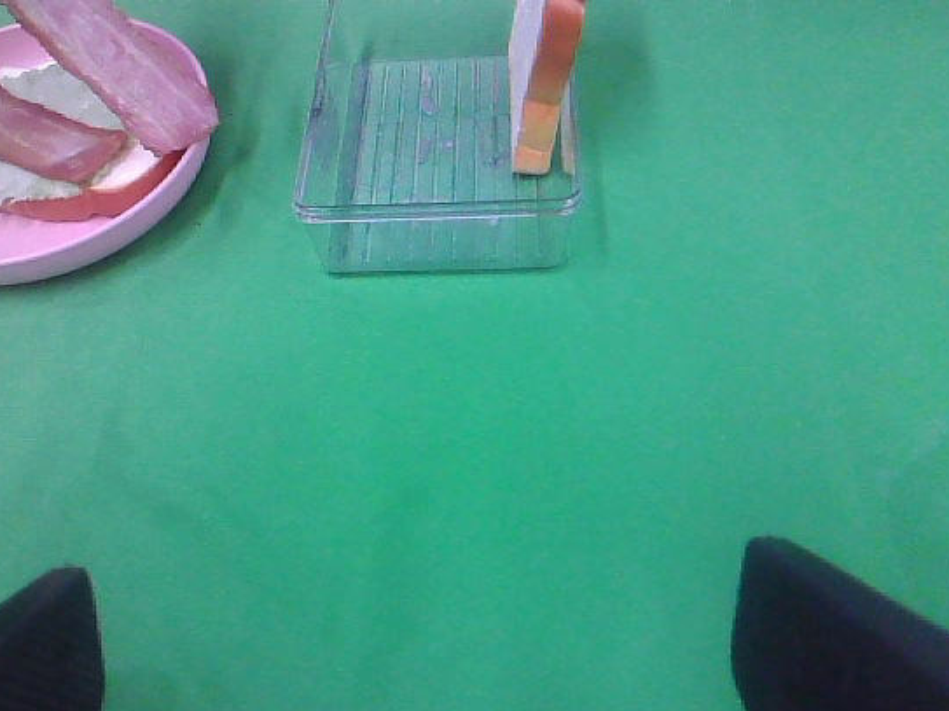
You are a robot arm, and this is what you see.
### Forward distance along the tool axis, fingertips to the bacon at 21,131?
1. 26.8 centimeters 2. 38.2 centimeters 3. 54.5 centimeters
2.

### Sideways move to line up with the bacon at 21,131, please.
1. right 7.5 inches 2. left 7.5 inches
2.

